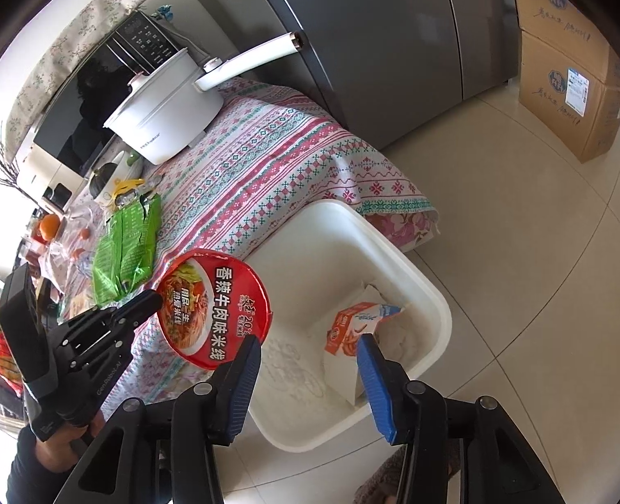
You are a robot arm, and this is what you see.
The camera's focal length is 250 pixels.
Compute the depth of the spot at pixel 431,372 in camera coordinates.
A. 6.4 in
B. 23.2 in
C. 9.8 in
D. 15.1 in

D

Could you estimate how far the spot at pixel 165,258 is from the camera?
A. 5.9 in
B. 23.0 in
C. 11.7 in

C

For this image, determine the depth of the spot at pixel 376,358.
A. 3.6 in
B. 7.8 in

A

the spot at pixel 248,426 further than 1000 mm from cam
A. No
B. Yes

A

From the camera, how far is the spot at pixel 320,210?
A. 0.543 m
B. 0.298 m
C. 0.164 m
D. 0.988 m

B

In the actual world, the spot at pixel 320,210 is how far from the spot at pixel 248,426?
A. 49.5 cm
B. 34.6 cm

A

